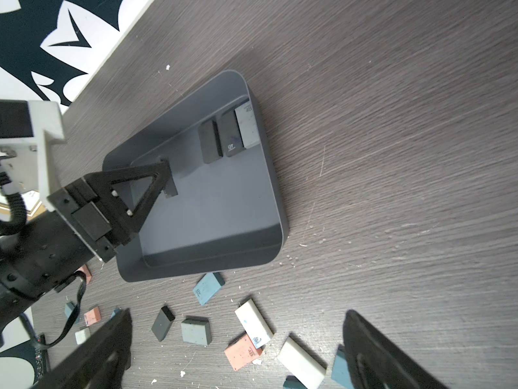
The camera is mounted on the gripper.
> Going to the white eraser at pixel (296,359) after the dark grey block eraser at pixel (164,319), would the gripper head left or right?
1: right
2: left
1: right
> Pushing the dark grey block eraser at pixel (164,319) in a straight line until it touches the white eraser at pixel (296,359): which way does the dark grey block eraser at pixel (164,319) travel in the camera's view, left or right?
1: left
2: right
2: right
